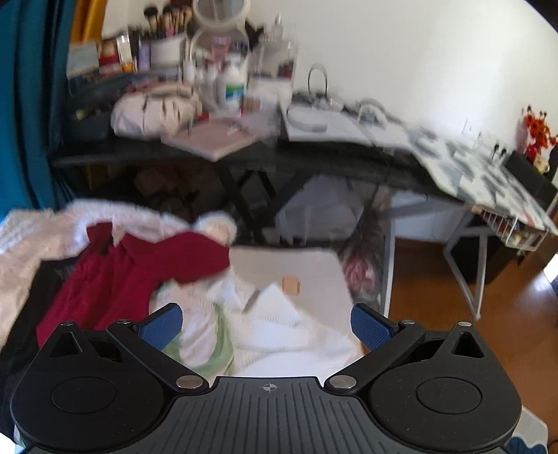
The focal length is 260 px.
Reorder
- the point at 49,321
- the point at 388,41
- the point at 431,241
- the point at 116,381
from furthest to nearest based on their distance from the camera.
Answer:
the point at 431,241, the point at 388,41, the point at 49,321, the point at 116,381

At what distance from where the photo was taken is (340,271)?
2.054 feet

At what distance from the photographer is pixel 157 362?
0.208 ft

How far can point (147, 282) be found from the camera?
1.343ft

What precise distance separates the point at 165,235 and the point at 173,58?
1.914 ft

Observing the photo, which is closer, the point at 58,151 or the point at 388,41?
the point at 58,151

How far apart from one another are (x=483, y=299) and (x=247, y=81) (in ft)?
6.145

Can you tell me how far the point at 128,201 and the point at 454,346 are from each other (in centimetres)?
94.6

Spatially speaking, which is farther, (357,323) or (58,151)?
(58,151)

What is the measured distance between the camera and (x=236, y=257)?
23.76 inches

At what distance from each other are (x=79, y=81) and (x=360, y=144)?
0.786 meters

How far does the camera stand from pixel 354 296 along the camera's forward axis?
971 millimetres

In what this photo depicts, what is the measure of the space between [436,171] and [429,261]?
1.100 m

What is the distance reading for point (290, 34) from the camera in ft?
2.597

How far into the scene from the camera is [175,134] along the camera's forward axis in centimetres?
55.7

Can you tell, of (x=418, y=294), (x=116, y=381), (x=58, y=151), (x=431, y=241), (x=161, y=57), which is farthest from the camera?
(x=431, y=241)

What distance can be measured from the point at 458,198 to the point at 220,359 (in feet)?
2.354

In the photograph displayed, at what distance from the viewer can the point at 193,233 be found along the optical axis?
516 millimetres

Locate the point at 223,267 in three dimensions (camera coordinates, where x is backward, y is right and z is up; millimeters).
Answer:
(-481, -78, -44)

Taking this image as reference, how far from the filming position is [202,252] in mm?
483

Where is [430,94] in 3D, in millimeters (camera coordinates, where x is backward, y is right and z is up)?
(-922, 788, 716)

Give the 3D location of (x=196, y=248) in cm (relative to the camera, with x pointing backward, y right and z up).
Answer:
(-48.7, -13.2, -0.9)

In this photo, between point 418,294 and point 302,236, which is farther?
point 418,294
